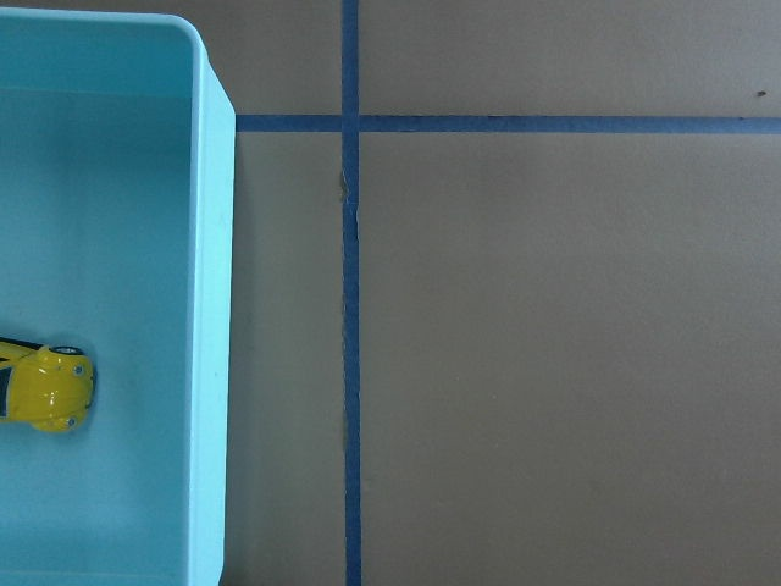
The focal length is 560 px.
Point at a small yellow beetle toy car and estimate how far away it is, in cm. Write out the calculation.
Location: (46, 383)
Opposite edges: (37, 429), (49, 347)
Size in the image = sqrt((49 - 37)**2 + (429 - 347)**2) = 83 px
True size ~ 4.9 cm
Distance from the camera = focal length * true size / size in the image = 560 * 4.9 / 83 = 33.1 cm
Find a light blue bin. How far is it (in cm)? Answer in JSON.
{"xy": [117, 125], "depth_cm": 34.2}
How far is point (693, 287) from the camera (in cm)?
36.6
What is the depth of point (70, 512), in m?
0.36
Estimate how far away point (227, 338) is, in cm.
34.5
